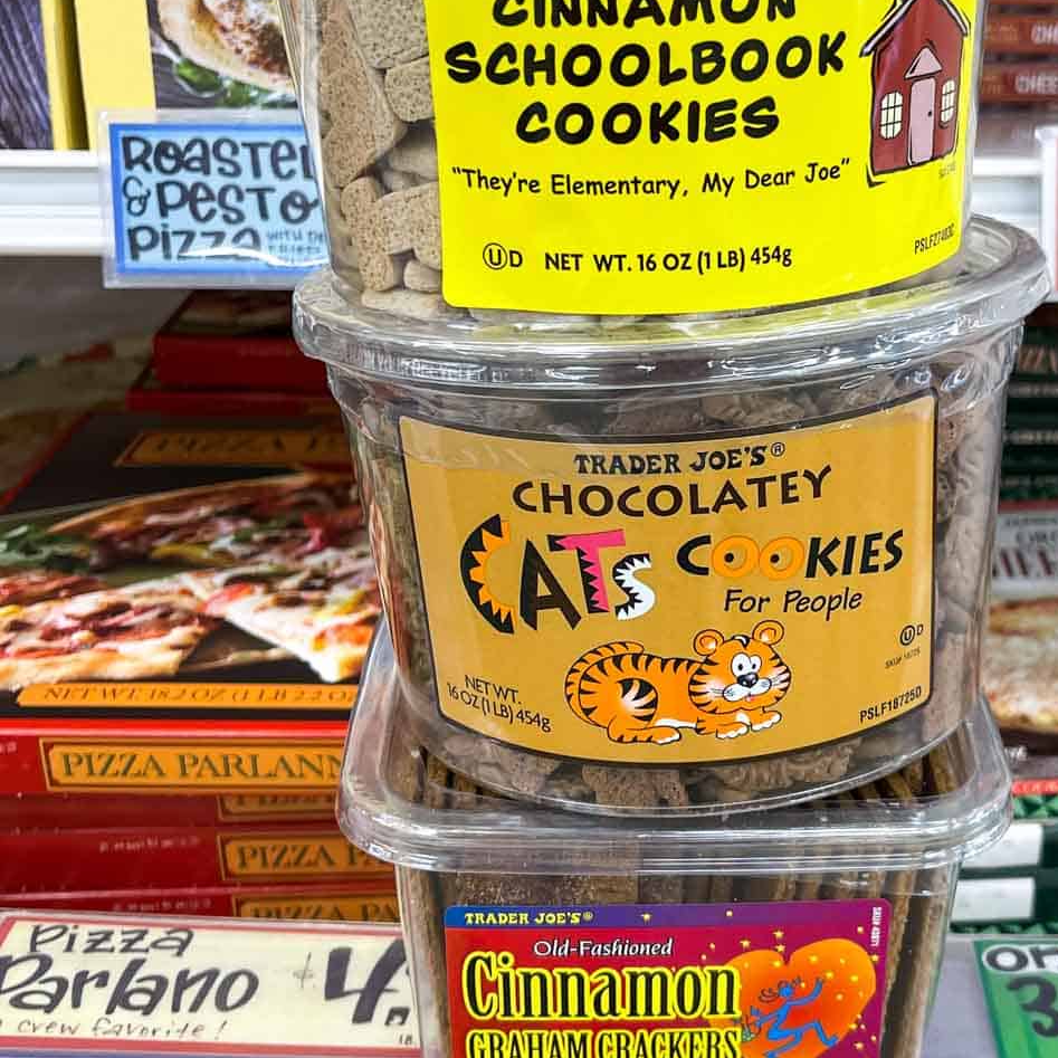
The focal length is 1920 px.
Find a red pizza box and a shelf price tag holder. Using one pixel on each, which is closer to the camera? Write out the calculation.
Red pizza box: at (222, 402), depth ≈ 70.6 cm
Shelf price tag holder: at (208, 200), depth ≈ 49.7 cm
Compare the depths: 49.7 < 70.6
Closer to the camera: shelf price tag holder
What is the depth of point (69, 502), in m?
0.650
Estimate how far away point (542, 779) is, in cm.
44.9
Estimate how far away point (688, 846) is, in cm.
45.9
